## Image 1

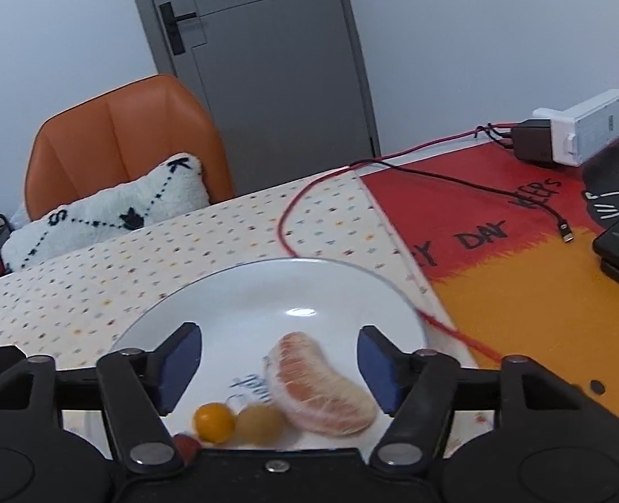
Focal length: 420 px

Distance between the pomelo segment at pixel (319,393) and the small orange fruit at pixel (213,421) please 6.1 centimetres
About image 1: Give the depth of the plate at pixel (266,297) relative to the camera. 31.0 centimetres
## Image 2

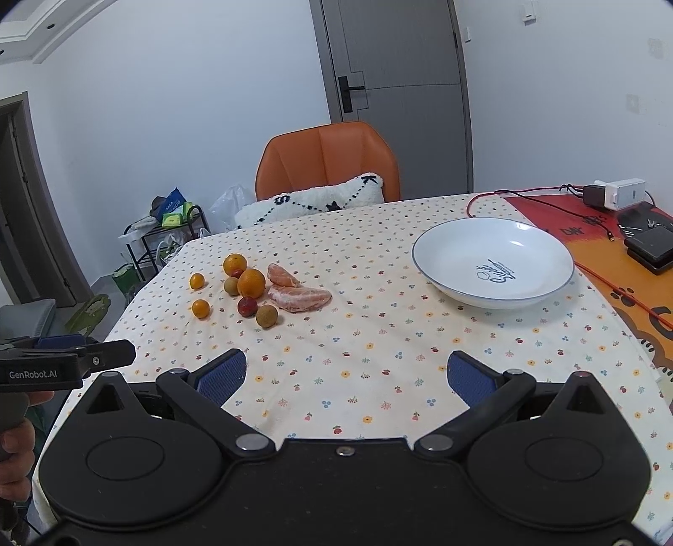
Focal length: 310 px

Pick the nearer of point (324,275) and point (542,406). point (542,406)
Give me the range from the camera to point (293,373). 29.5 centimetres
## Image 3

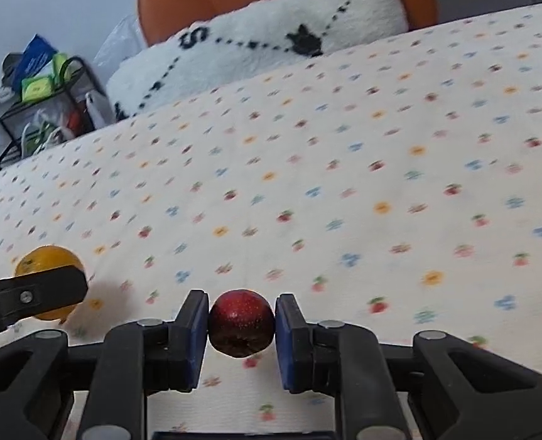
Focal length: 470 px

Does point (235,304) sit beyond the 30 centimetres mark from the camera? no
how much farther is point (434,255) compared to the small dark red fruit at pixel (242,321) 7.1 centimetres
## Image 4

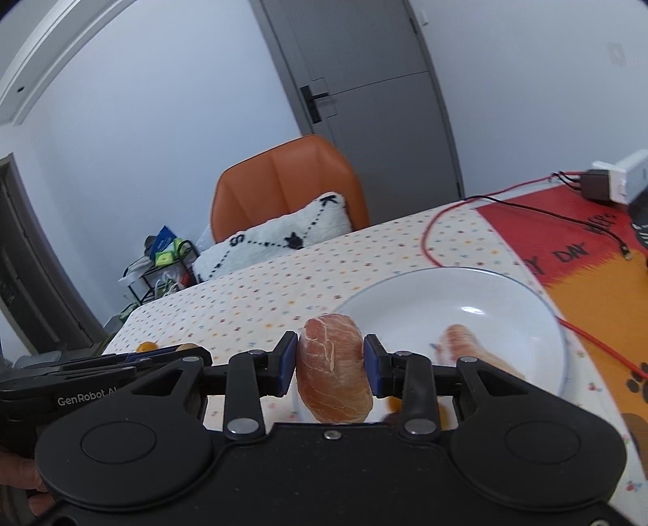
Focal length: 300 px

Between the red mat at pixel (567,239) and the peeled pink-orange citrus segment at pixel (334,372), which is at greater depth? the red mat
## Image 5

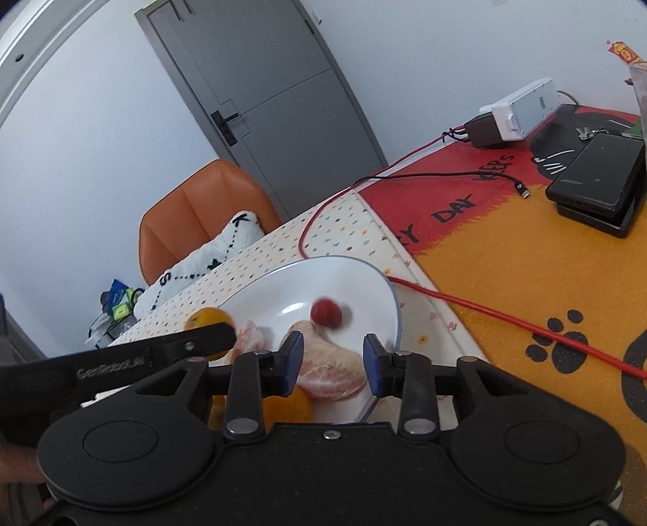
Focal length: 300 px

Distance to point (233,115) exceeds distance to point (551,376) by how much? 142.2 centimetres
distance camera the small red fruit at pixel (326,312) 22.4 centimetres
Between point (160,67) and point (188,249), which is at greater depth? point (160,67)
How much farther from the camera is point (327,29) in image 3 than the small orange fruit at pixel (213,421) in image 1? 43.6 centimetres
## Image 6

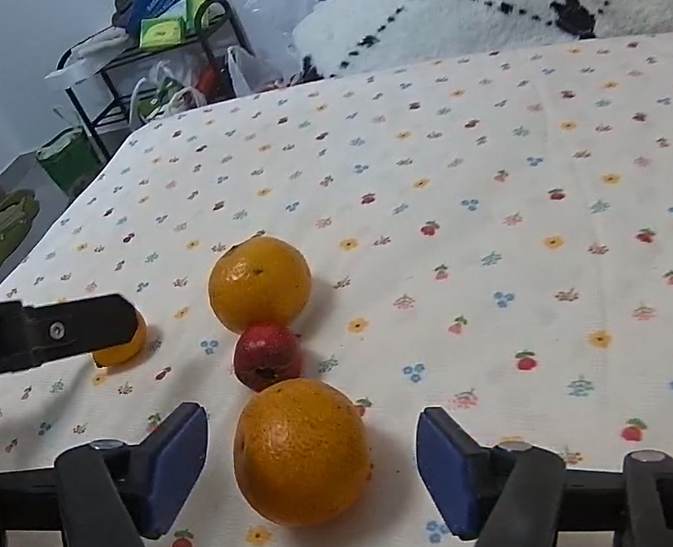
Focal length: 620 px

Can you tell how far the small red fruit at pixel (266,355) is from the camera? 20.9 centimetres
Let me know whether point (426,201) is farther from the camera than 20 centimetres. yes
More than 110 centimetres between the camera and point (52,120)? yes
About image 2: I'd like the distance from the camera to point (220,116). 172.7 centimetres
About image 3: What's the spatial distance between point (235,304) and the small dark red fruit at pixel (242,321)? 0.5 centimetres
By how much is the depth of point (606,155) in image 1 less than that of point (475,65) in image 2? 99.3 centimetres
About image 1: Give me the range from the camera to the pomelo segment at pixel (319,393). 22.4 centimetres
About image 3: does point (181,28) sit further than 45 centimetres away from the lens yes
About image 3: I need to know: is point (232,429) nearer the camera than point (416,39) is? yes
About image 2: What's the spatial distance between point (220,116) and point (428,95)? 133.3 centimetres
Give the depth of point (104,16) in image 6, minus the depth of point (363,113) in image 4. 35.7 centimetres
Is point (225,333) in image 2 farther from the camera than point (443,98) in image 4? no
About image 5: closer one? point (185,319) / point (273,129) point (185,319)
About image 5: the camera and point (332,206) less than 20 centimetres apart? no
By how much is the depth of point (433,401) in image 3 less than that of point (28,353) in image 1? 26.3 centimetres
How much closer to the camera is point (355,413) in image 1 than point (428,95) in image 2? 146.5 centimetres
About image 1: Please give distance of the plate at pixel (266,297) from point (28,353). 25.4 centimetres
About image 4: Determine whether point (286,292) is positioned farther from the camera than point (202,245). no
